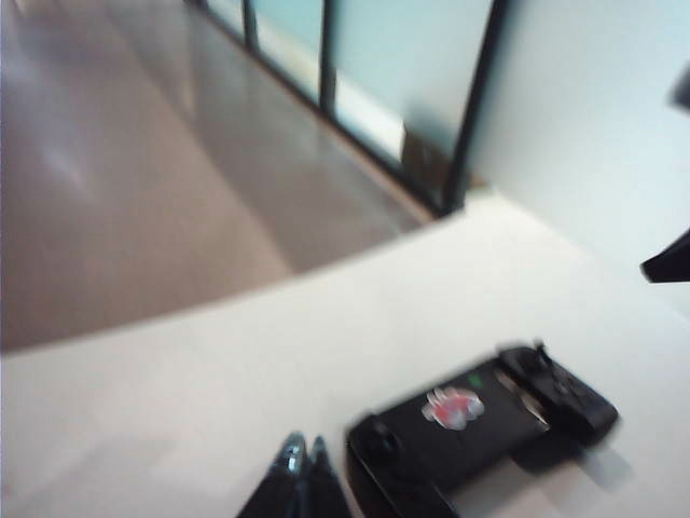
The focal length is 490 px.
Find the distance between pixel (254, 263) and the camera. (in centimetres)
Approx. 151.9 centimetres.
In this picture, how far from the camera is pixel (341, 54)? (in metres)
Approx. 2.082 metres.
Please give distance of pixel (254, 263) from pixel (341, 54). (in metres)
Approx. 1.078 metres.
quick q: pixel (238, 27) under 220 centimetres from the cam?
Nope.
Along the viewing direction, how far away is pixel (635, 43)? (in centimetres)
Approx. 109.7 centimetres.
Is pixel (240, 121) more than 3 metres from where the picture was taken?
Nope.
